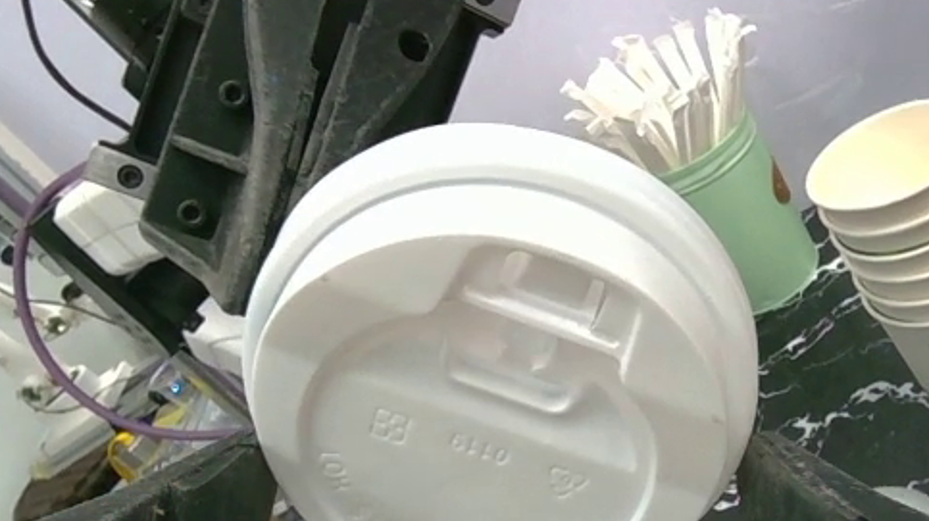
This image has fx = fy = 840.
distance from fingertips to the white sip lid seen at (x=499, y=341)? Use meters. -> 0.03 meters
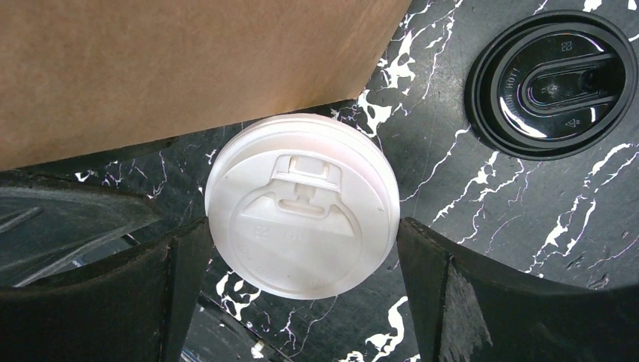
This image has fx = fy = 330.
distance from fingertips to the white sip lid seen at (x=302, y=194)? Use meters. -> 0.02 meters
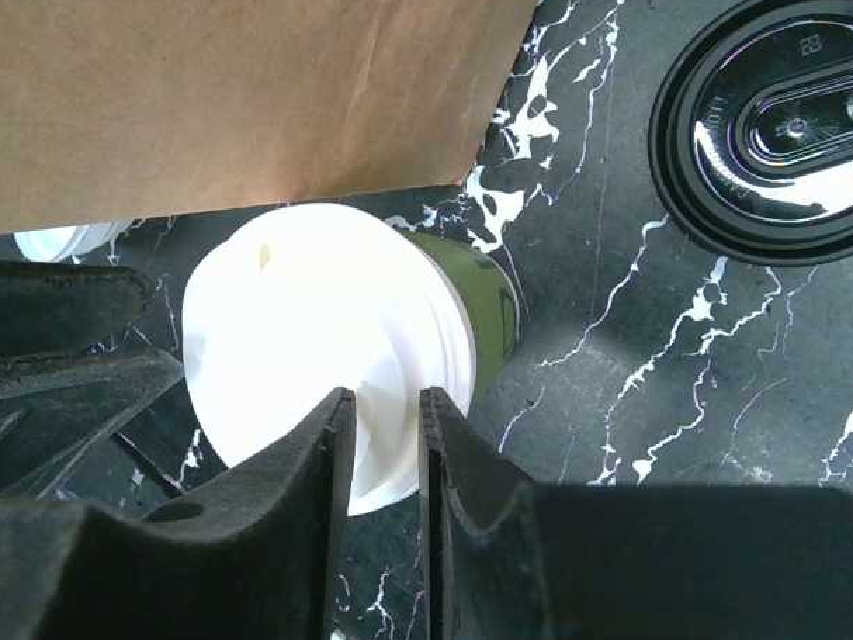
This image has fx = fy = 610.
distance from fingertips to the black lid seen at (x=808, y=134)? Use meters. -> 0.15 meters
